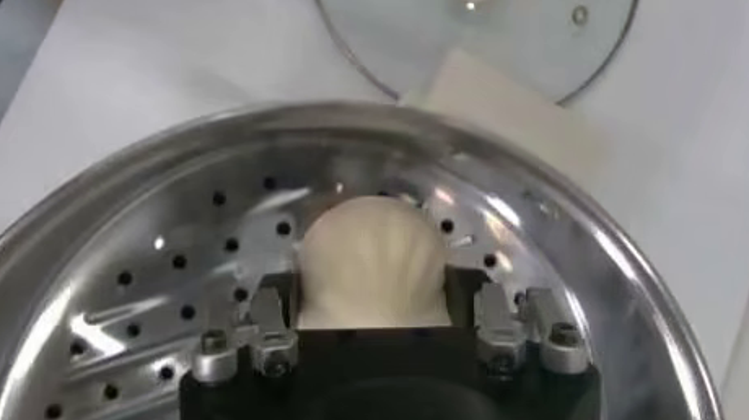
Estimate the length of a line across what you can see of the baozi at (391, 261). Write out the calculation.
Actual size ≈ 6.3 cm
Endpoints: (300, 264), (446, 260)
Size in the image = √((446 - 300)² + (264 - 260)²) = 146 px
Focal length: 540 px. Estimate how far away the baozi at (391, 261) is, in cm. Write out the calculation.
Distance = focal length · actual size / size in the image = 540 · 6.3 / 146 = 23.3 cm
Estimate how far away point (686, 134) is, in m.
0.46
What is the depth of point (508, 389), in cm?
14.7
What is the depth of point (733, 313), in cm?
44.9
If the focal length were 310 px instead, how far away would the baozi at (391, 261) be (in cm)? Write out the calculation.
Distance = focal length · actual size / size in the image = 310 · 6.3 / 146 = 13.4 cm
